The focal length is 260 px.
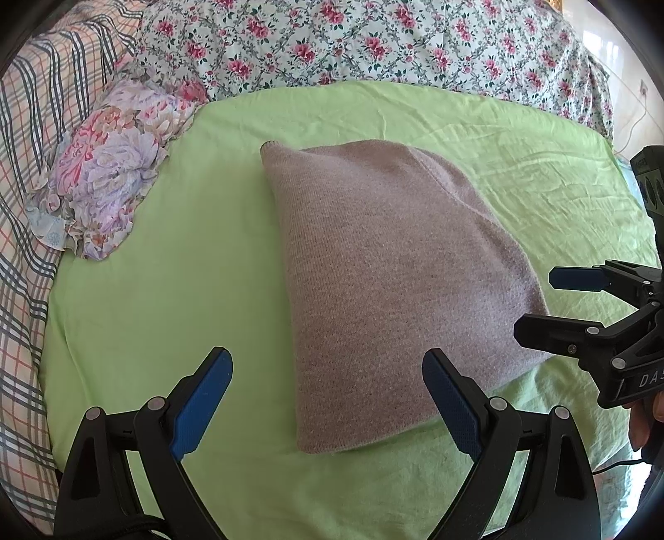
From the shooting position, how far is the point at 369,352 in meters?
0.155

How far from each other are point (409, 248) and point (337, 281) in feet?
0.205

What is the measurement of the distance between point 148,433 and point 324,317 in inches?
4.92

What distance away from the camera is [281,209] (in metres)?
0.222

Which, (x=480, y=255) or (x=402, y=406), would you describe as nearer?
(x=402, y=406)

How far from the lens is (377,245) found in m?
0.184

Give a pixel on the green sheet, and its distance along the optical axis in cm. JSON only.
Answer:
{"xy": [166, 299], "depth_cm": 23.5}

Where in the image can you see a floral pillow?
(112, 166)

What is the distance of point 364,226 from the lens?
0.192 m

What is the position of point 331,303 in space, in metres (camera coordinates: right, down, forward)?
(0.002, 0.017, 0.166)

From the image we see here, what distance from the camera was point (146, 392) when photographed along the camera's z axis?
17.7cm

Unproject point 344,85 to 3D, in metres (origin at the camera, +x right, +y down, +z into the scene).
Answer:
(0.031, -0.399, 0.426)

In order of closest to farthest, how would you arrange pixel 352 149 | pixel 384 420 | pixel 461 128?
1. pixel 384 420
2. pixel 352 149
3. pixel 461 128

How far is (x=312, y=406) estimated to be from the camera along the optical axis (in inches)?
5.68

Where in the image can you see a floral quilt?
(374,46)

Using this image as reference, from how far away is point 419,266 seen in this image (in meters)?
0.180

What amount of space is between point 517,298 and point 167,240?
15.40 inches

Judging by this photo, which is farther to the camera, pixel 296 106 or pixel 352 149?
pixel 296 106

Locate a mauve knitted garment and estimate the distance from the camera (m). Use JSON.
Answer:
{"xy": [386, 274], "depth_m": 0.175}

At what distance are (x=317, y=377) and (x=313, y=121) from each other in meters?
0.410

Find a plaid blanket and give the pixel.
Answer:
[21, 166]

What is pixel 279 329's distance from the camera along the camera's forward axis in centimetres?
21.2
